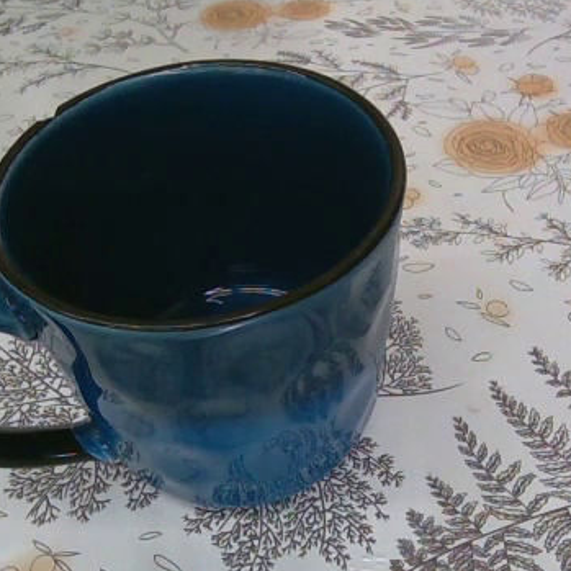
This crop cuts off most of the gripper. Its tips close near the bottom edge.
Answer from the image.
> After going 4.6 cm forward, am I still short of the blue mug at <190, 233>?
Yes
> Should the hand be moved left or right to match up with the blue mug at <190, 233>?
Should be left.
